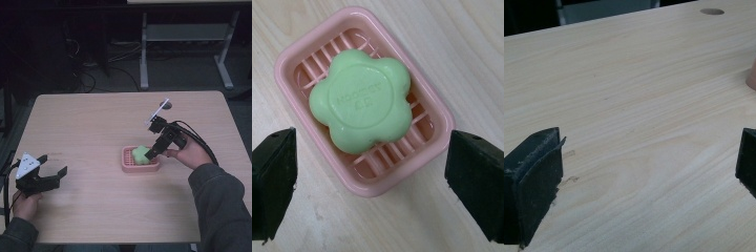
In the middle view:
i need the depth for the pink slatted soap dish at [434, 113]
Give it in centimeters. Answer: 15.4 cm
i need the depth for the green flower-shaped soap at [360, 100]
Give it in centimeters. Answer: 13.4 cm
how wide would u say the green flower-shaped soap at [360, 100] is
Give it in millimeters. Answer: 59 mm
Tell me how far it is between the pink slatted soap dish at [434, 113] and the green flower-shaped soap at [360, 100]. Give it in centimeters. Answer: 5.4 cm
